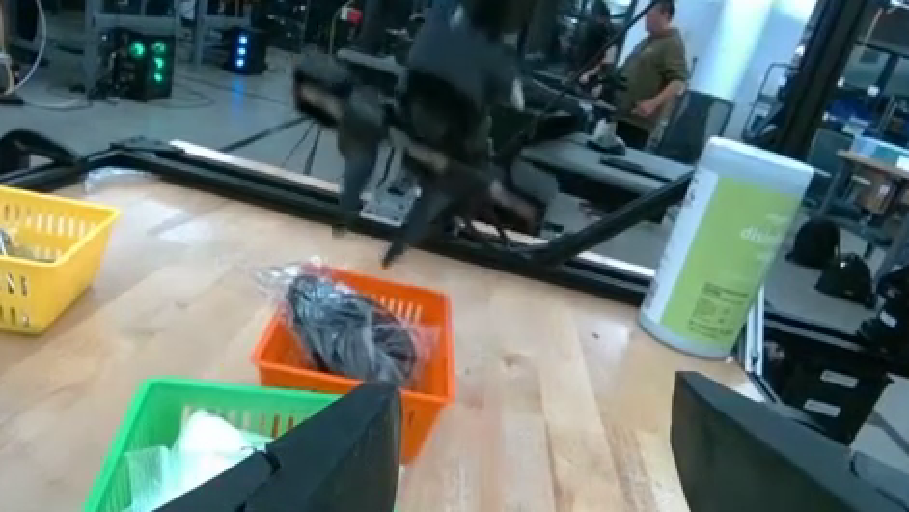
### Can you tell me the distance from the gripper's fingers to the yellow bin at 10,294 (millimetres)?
around 394 mm

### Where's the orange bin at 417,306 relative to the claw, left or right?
left

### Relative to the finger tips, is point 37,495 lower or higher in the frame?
lower

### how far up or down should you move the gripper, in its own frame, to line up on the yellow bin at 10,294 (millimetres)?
78 mm down

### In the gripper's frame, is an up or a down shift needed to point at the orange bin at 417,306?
down

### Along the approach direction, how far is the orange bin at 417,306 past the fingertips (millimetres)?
around 340 mm

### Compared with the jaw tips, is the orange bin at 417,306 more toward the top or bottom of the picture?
top

